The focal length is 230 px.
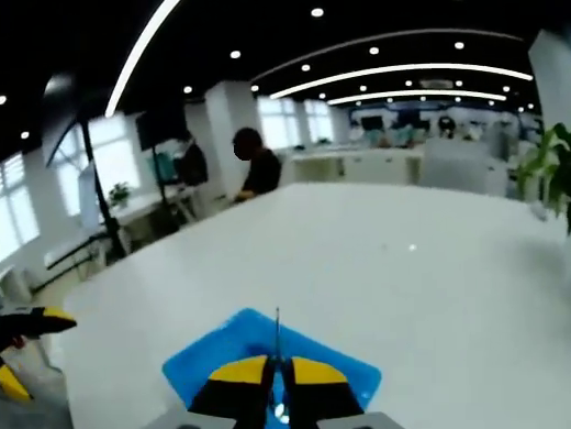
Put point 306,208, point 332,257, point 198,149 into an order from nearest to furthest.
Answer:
point 332,257 < point 306,208 < point 198,149

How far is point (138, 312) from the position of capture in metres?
0.340

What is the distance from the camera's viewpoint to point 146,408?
15.5 cm

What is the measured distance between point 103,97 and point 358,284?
4145 mm

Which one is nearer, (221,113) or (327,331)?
(327,331)

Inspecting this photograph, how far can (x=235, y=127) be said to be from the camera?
3.618 metres

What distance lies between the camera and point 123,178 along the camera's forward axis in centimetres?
327.4

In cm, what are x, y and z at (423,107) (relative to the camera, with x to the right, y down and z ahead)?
(301.7, -245.7, 410.6)

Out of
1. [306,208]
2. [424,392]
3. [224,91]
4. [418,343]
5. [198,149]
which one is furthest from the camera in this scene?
[224,91]

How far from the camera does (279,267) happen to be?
431 millimetres

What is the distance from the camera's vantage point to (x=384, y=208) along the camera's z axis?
2.158ft

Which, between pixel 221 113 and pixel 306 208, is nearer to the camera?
pixel 306 208

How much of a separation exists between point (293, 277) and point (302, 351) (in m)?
0.201

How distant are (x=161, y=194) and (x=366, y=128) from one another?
15.241 ft

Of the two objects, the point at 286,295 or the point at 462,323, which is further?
the point at 286,295

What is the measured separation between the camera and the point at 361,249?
44.8 cm

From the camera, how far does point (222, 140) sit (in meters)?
3.812

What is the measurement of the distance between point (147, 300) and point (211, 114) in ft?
13.308

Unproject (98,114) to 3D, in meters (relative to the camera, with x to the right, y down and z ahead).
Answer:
(-3.195, -1.886, 2.817)

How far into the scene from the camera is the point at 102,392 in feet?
0.536

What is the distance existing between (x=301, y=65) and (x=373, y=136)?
2286 millimetres

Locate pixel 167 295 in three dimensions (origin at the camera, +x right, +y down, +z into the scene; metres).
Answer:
(-0.229, 0.151, 0.389)

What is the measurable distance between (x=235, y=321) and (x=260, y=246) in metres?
0.307
